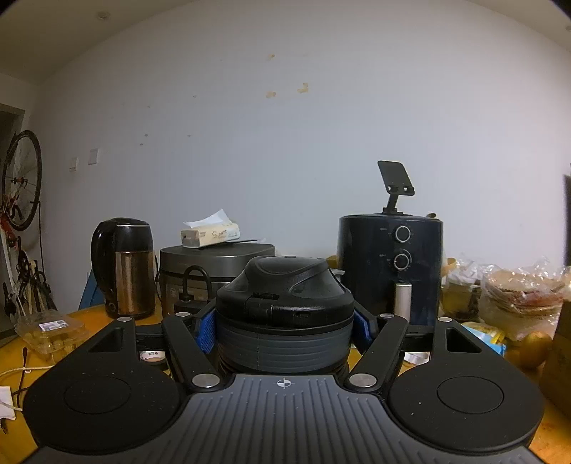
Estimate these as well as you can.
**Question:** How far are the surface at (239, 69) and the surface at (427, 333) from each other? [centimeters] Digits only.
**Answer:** 125.5

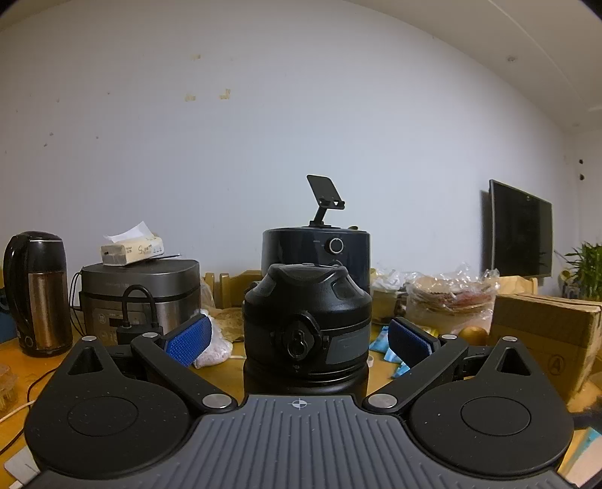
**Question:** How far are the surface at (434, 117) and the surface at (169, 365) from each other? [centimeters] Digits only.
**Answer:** 154.9

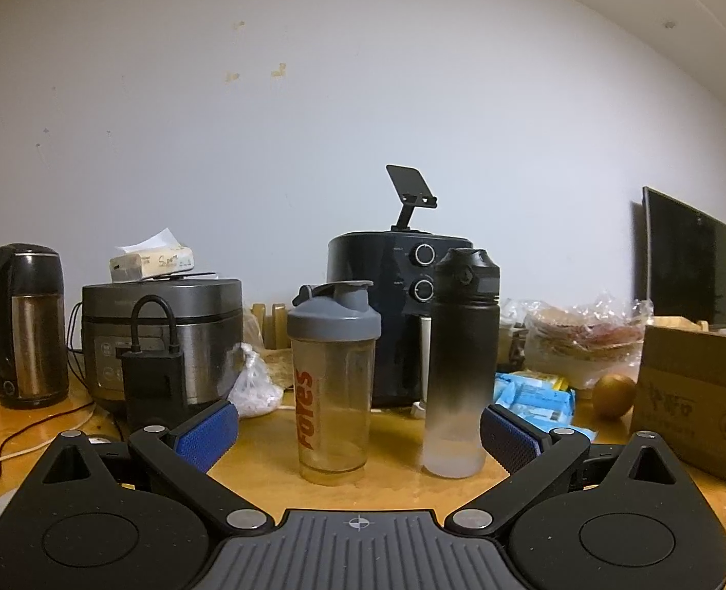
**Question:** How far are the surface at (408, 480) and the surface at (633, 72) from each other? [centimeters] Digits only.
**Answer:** 201.9

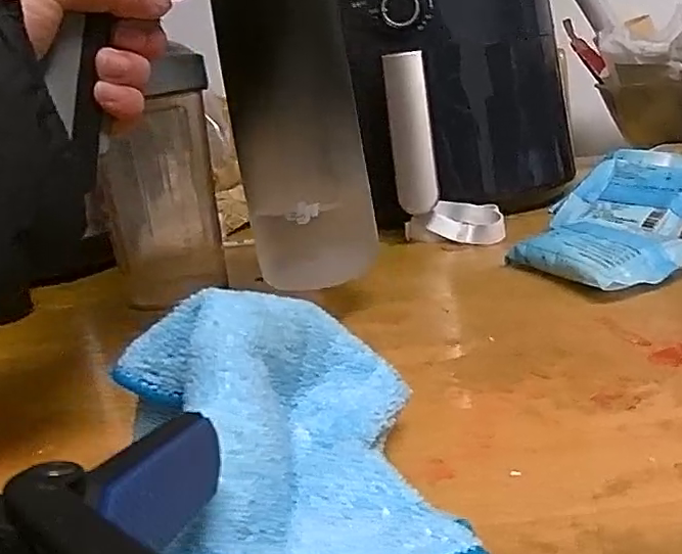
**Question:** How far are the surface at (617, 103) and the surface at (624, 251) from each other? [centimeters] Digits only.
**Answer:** 42.1

